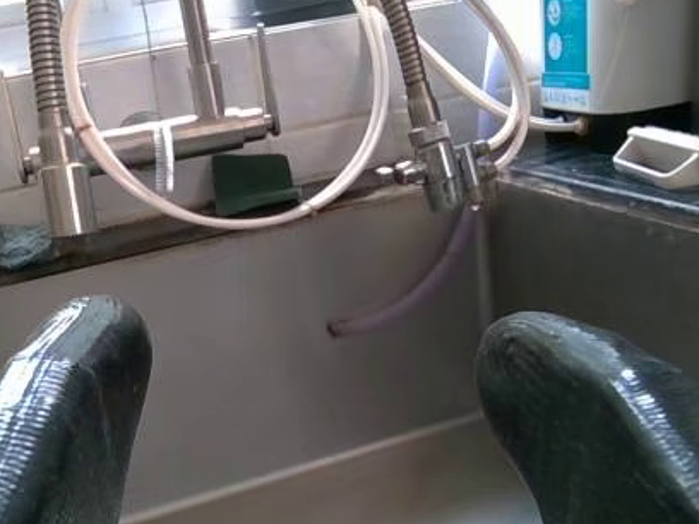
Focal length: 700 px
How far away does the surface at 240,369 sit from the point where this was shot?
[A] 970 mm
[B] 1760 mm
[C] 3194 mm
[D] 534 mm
D
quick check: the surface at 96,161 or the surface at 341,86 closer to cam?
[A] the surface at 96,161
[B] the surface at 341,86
A
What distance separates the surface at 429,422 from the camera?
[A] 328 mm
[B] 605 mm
B
